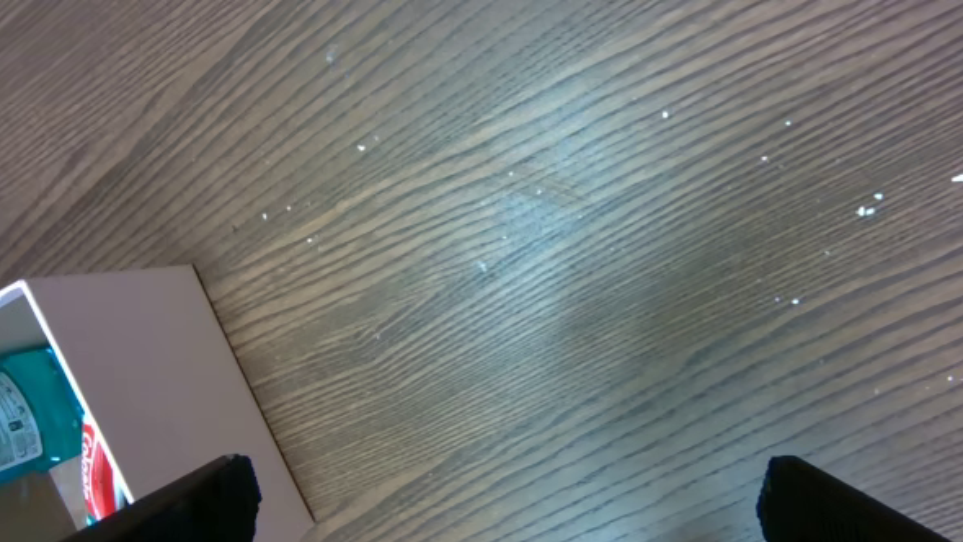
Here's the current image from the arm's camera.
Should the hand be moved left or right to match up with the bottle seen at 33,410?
Left
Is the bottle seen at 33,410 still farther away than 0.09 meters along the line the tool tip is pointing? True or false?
True
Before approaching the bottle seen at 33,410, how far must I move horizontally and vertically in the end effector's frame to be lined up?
Left by 0.292 meters and down by 0.131 meters
